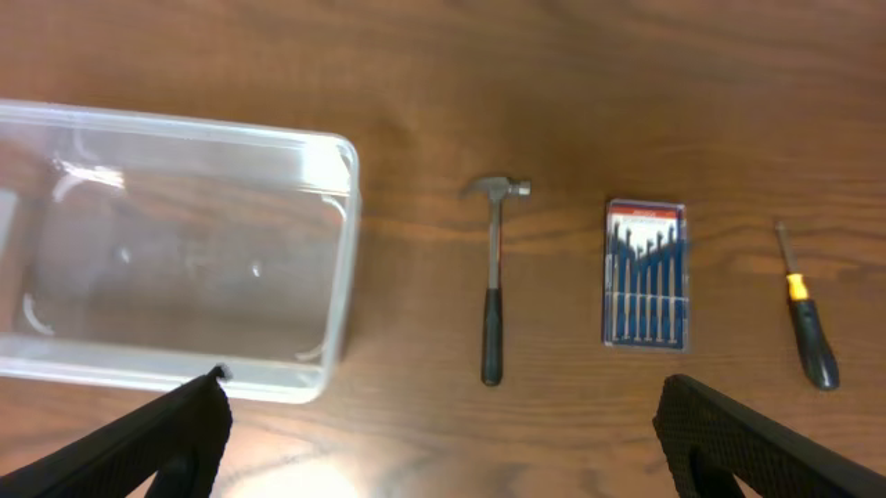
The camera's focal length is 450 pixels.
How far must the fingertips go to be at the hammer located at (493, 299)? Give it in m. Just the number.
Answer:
0.304
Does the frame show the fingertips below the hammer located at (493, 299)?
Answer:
yes
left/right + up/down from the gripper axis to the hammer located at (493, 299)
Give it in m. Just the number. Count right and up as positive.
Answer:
[0.046, -0.135]
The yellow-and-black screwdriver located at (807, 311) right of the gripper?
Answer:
yes
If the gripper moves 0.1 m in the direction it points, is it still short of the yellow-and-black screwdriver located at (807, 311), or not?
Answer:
yes
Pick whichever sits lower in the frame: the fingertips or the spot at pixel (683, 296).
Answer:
the fingertips
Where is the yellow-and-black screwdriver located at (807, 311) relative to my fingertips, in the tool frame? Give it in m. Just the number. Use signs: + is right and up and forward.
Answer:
[0.321, -0.142, 0.262]
